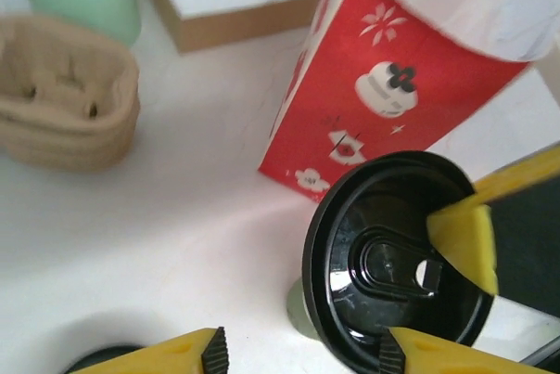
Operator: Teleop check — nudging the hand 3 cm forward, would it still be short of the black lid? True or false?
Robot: true
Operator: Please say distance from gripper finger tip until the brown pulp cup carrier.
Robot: 33.8 cm
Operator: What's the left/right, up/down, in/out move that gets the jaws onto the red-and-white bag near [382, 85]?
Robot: 5.3 cm right, then 4.2 cm up, then 17.9 cm forward
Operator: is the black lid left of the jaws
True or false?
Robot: false
